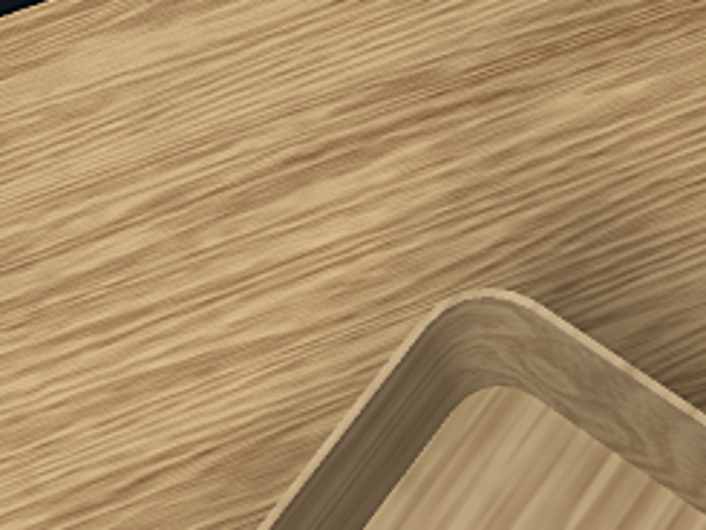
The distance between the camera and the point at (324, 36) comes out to 39 cm.
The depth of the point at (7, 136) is 40 cm.
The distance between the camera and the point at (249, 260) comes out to 36 cm.
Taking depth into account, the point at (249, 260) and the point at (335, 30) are 9 cm apart.
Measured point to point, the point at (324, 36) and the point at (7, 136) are 12 cm apart.
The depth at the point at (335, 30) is 39 cm.
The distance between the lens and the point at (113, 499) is 34 cm.
